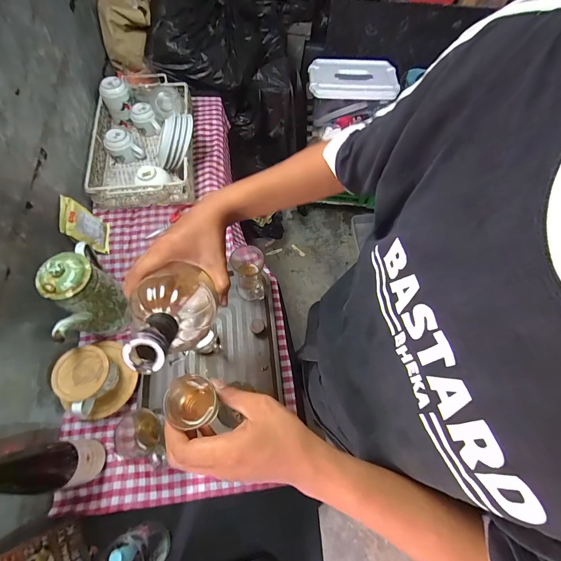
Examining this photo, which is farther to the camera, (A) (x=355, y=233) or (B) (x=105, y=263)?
(A) (x=355, y=233)

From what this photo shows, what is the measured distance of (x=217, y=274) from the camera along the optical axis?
0.368 meters

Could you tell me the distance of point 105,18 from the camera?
0.907 metres

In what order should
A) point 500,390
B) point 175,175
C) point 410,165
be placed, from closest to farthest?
point 500,390, point 410,165, point 175,175

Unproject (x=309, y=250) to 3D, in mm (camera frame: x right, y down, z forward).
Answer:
(157, -162, 1647)

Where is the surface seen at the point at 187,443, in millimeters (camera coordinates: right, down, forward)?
(-80, 140, 266)

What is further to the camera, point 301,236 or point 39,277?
point 301,236

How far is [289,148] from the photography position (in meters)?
1.368

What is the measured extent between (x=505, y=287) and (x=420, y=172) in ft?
0.463

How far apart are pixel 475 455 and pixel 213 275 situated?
29.3cm

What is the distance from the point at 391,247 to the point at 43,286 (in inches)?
23.11

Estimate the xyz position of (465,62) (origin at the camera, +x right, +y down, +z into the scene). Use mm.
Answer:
(133, -157, 222)

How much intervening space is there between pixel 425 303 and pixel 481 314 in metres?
0.048

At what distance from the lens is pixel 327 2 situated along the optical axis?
1.470 meters

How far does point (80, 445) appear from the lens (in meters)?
0.555

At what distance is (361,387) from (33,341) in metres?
0.579

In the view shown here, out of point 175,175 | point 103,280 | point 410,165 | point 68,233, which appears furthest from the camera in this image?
point 175,175

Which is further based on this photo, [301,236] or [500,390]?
[301,236]

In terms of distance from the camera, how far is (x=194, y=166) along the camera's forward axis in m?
0.888

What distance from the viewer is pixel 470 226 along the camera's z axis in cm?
21.3

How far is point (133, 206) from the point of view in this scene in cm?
81.8

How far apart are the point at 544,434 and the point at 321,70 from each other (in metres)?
1.543

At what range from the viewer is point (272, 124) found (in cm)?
115.6
